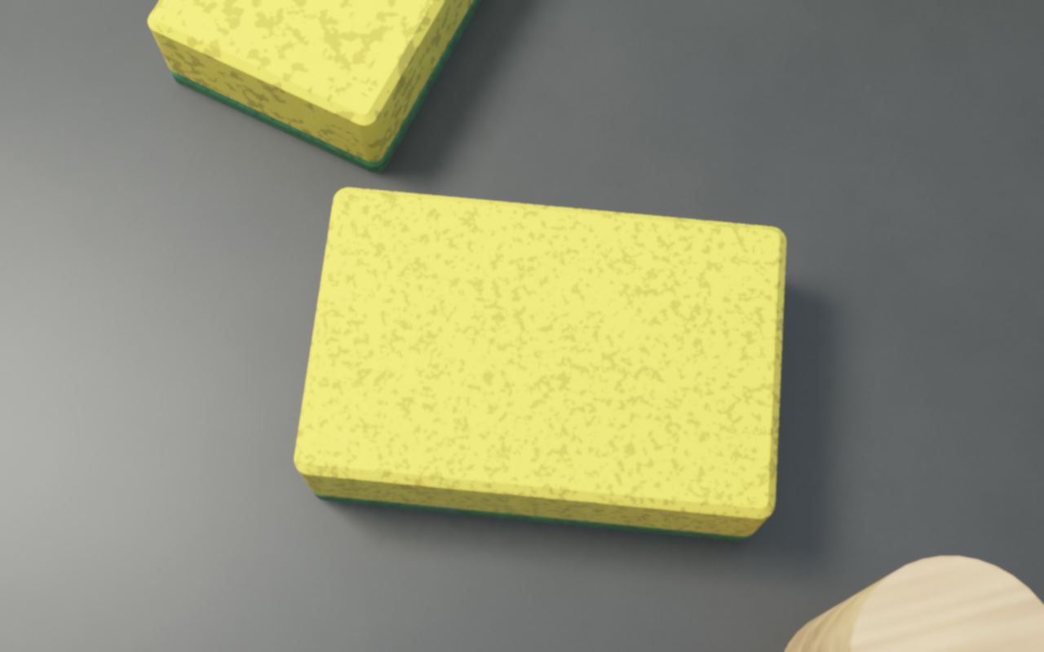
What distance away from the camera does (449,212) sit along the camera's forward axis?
1.139ft

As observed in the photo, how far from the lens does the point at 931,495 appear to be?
36.0 centimetres

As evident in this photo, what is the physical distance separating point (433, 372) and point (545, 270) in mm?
37

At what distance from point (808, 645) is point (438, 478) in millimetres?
91

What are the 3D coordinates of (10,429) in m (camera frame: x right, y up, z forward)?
(-0.131, -0.027, 0.364)

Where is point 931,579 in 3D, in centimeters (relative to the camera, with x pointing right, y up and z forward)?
(7.8, -4.9, 27.3)

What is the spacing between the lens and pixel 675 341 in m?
0.34

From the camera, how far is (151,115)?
39.2 cm

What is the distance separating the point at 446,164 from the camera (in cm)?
38.8

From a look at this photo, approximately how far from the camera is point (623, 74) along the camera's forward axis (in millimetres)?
397

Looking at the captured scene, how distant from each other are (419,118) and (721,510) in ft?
0.46

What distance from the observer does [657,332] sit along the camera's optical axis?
1.108ft

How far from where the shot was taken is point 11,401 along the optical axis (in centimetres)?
36.7

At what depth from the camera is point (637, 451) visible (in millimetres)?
329

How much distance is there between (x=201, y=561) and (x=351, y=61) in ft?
0.43

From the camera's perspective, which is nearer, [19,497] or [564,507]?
[564,507]

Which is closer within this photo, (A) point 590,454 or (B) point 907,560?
(A) point 590,454

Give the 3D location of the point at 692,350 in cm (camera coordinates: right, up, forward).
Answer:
(4.0, -0.6, 33.7)

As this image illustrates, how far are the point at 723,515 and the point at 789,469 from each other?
4.2 cm

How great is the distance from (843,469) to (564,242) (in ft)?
0.30

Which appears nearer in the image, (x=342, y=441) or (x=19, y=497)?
(x=342, y=441)
